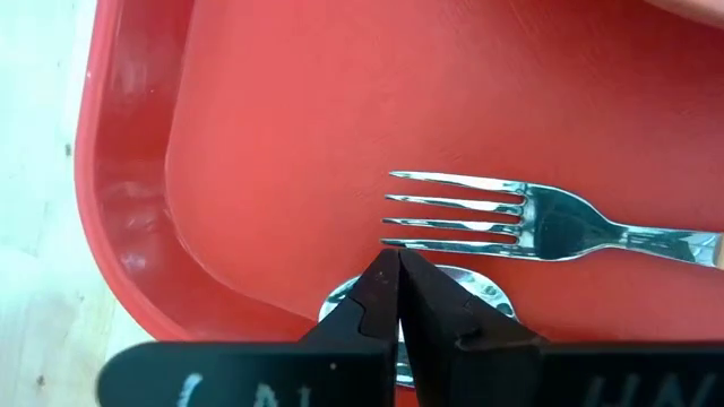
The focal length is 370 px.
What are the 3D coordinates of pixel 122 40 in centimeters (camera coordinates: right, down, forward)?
(-9.2, -6.3, 13.8)

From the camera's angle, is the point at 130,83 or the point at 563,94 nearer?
the point at 563,94

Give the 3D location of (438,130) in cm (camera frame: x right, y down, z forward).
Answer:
(2.7, -2.7, 13.2)

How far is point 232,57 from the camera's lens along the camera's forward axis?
0.147 meters

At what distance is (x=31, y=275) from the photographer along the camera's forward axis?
0.181 m

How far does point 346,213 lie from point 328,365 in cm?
10.8

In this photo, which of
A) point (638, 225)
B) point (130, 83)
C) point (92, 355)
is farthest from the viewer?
point (92, 355)

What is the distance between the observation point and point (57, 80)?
0.169 metres

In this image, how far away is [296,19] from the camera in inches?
5.50

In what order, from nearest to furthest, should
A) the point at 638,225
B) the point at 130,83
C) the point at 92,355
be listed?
1. the point at 638,225
2. the point at 130,83
3. the point at 92,355

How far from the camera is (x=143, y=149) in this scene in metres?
0.152

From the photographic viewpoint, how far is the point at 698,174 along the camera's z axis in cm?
11.5

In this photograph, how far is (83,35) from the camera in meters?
0.163

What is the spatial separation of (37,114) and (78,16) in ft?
0.166

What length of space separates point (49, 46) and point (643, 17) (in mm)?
240

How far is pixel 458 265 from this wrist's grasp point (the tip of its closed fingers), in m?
0.033

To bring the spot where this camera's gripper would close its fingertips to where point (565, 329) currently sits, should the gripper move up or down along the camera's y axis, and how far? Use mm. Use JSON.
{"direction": "down", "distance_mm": 24}

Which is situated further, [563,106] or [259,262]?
[259,262]

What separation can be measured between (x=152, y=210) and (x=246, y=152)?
0.165ft

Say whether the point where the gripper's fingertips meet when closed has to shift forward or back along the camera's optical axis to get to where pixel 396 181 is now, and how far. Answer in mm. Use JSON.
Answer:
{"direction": "forward", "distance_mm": 29}

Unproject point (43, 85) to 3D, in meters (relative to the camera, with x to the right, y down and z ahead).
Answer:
(-0.151, -0.057, 0.170)

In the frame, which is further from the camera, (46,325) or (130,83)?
(46,325)

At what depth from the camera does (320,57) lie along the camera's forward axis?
0.453ft

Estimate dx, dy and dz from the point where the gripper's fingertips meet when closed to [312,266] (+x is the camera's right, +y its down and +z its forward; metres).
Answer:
(-0.031, 0.005, 0.036)

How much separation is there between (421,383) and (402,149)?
8.2 cm

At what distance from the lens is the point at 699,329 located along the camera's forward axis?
0.391 ft
